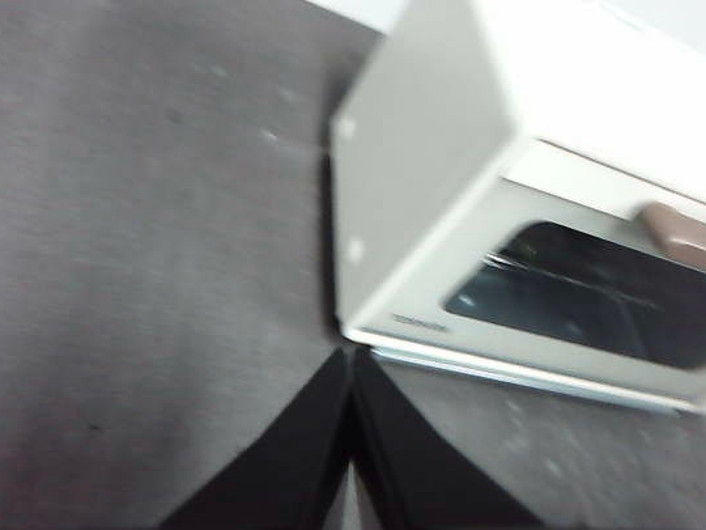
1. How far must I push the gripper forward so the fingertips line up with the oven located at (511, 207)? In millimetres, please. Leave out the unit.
165
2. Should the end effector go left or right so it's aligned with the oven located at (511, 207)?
right
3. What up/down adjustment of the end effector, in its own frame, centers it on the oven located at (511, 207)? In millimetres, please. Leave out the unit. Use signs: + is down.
23
